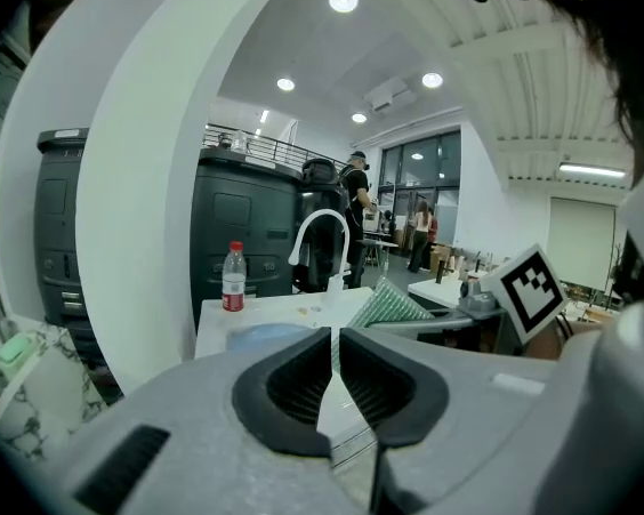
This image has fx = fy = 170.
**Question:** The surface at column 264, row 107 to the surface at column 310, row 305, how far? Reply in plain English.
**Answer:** The straight-line distance between the surface at column 264, row 107 and the surface at column 310, row 305 is 6.68 m.

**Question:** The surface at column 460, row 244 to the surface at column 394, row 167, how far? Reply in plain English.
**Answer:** The straight-line distance between the surface at column 460, row 244 and the surface at column 394, row 167 is 3.98 m.

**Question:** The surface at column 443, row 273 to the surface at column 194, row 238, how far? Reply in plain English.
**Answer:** The straight-line distance between the surface at column 443, row 273 and the surface at column 194, row 238 is 1.64 m.

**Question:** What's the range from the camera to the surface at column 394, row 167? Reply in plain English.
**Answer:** In this image, the depth of the surface at column 394, row 167 is roughly 5.90 m.

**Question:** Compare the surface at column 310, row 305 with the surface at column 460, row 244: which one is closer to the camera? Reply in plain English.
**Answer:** Comparing the surface at column 310, row 305 and the surface at column 460, row 244, the smaller distance from the camera belongs to the surface at column 310, row 305.

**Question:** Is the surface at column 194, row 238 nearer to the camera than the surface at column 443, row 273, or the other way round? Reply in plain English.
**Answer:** Between the surface at column 194, row 238 and the surface at column 443, row 273, the nearer to the camera turns out to be the surface at column 194, row 238.

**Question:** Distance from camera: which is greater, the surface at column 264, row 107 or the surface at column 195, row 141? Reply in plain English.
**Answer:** Comparing the surface at column 264, row 107 with the surface at column 195, row 141, the object at greater depth is the surface at column 264, row 107.

